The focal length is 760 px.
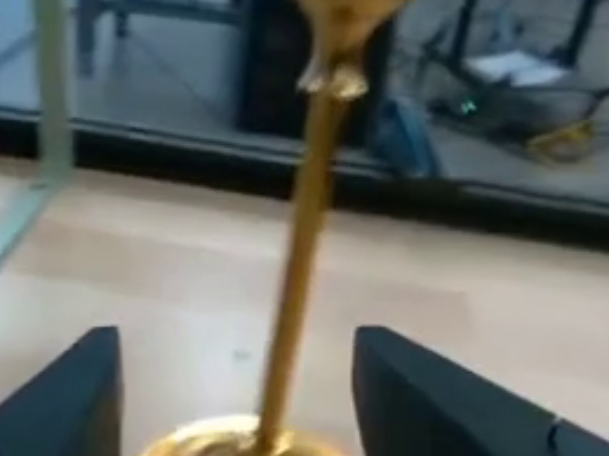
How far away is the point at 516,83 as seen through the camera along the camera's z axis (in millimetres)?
3056

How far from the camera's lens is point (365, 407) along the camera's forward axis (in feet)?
0.336

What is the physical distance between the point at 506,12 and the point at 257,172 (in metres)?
3.565

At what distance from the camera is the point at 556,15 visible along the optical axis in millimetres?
3773

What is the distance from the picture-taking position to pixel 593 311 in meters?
0.314

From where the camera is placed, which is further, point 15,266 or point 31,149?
point 31,149

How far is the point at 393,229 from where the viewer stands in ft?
1.143

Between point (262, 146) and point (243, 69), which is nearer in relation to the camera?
point (262, 146)

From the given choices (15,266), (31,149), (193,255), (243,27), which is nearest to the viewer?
(15,266)

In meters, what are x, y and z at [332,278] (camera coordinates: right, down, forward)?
(0.010, 0.020, 0.304)

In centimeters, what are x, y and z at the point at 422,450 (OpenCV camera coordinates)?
(1.3, 2.4, 8.7)

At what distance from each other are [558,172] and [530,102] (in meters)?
0.490

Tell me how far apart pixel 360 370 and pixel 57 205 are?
9.56 inches

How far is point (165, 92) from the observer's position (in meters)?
2.841

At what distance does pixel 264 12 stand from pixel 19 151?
218.0cm

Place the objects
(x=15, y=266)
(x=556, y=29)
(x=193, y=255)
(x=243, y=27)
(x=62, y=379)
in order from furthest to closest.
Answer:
1. (x=556, y=29)
2. (x=243, y=27)
3. (x=193, y=255)
4. (x=15, y=266)
5. (x=62, y=379)

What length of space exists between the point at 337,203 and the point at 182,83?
268.7cm

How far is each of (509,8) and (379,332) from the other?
3.825 meters

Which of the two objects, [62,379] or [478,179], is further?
[478,179]

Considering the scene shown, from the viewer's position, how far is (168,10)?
294.0cm

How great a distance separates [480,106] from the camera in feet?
10.021

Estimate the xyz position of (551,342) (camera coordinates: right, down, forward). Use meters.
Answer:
(0.087, 0.041, 0.291)

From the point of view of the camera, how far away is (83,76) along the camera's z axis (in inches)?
113.66
